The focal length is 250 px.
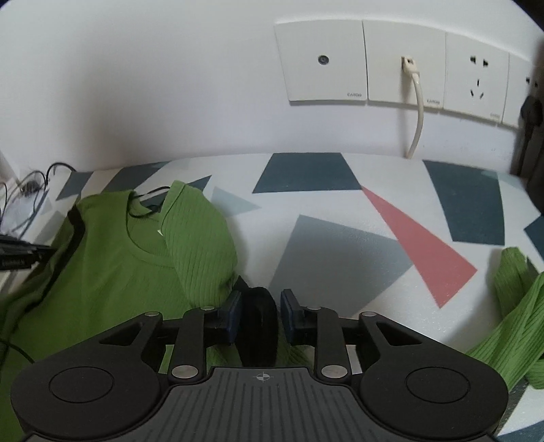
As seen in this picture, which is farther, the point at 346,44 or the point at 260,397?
the point at 346,44

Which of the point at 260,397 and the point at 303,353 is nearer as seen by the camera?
the point at 260,397

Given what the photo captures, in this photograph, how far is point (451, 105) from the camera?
0.614ft

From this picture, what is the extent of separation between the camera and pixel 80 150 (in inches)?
15.52

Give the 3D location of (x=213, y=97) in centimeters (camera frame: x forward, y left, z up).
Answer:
(27.2, 5.5, 16.8)

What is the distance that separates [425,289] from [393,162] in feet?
0.513

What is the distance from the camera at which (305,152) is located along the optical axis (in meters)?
0.299

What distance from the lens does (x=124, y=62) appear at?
24.7cm

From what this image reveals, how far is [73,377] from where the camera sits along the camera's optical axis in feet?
0.148

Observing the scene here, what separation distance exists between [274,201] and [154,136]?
22.4 centimetres

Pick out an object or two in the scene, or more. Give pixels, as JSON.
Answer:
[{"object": "garment", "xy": [260, 326]}]

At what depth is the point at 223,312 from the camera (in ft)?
0.322

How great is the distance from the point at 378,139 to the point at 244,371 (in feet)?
0.924

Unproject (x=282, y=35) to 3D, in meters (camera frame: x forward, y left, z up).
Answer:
(0.195, -0.023, 0.200)

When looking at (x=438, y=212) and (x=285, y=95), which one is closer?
(x=438, y=212)

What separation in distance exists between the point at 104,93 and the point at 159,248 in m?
0.289

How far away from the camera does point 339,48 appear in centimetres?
19.0

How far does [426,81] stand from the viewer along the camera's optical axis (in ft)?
0.595
